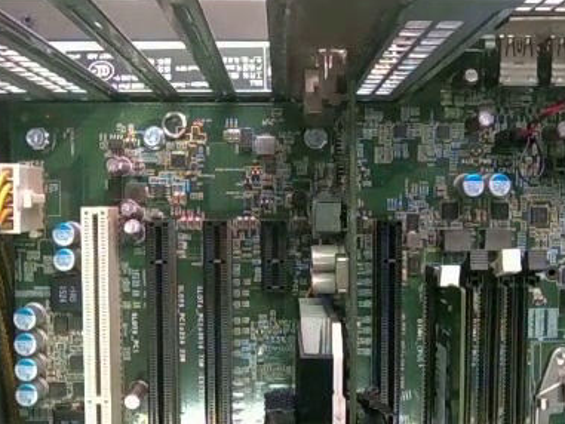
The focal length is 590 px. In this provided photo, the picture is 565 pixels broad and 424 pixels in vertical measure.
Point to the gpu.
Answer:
(322, 356)

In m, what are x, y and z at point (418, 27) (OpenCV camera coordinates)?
(0.029, -0.039, 0.125)

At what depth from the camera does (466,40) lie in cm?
13.4

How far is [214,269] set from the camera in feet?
0.699

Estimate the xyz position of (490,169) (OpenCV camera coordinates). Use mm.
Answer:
(76, -15, 213)

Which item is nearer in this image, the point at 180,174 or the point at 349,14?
the point at 349,14

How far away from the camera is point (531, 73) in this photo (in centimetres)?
19.7

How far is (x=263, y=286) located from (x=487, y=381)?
90 millimetres

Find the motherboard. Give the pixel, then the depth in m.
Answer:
[534, 208], 0.213 m

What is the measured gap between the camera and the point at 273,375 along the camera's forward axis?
214 mm

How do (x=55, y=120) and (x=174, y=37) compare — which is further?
(x=55, y=120)

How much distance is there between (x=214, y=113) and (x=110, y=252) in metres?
0.062

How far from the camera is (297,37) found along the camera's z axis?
0.134 m

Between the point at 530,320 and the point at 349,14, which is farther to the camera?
the point at 530,320

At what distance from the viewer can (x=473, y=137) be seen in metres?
0.213

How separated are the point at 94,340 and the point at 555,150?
18.0cm

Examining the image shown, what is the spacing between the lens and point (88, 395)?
0.666ft

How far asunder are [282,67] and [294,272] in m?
0.079

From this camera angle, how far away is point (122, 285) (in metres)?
0.212
